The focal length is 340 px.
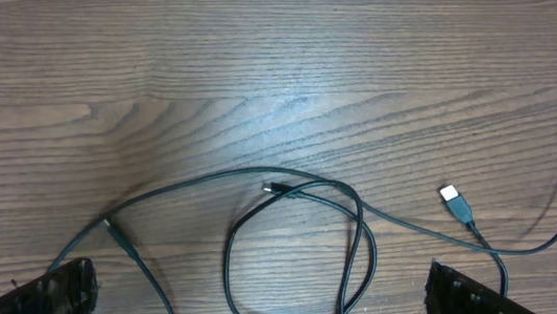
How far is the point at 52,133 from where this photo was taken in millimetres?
276

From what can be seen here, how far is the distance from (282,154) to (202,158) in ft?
0.233

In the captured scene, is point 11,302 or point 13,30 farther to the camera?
point 13,30

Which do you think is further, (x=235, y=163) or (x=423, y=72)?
(x=423, y=72)

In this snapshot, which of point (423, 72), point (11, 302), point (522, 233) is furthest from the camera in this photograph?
point (522, 233)

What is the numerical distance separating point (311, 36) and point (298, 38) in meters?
0.012

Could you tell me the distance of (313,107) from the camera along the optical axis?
1.027 feet

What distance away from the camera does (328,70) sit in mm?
315

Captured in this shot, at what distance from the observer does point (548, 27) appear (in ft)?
1.156

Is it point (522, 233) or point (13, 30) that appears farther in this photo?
point (522, 233)

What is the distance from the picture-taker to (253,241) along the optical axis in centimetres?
30.7

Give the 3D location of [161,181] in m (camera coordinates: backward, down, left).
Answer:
(-0.292, 0.021, 0.102)

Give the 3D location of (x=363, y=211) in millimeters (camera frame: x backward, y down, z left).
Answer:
(-324, 51, -80)

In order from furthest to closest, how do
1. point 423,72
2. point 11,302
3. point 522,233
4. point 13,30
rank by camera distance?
point 522,233
point 423,72
point 13,30
point 11,302

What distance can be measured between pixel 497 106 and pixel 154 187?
13.34 inches

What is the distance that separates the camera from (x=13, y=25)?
269 mm

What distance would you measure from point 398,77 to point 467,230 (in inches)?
6.59

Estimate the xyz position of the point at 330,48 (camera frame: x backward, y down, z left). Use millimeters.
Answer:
(-314, -99, -48)

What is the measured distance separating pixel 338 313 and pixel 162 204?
193 millimetres

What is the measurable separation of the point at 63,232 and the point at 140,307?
0.091 m

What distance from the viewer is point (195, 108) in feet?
0.969

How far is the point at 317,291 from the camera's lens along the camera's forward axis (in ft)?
1.046

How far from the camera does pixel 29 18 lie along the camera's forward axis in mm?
271
